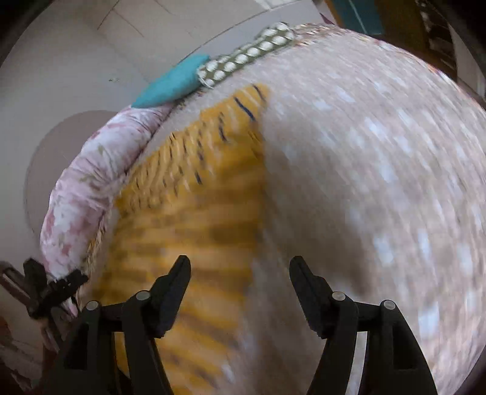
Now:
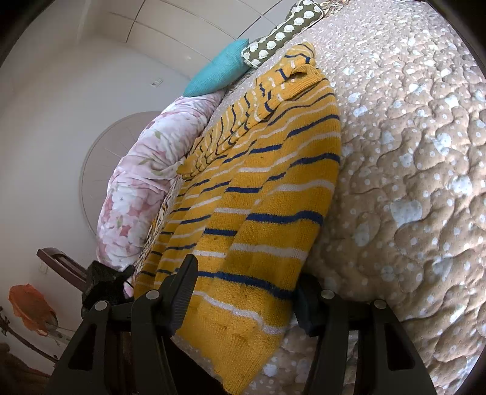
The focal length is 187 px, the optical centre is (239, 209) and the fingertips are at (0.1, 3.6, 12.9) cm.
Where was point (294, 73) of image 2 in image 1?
[233, 135]
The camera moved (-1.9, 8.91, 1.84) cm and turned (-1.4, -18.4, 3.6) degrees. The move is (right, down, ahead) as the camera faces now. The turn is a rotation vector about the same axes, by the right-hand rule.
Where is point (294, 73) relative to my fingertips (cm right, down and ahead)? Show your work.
Match in image 1: (233, 135)
Lens distortion: too large to triangulate
Depth: about 21.2 cm
Right of the camera: about 8.0 cm
Down from the camera: about -19.9 cm
From the fingertips = (right, down, depth) - fingertips = (8.0, -19.9, 21.2) - (0.1, 3.6, 12.9) = (7.9, -23.5, 8.3) cm
Would the fingertips close on that exact spot? no
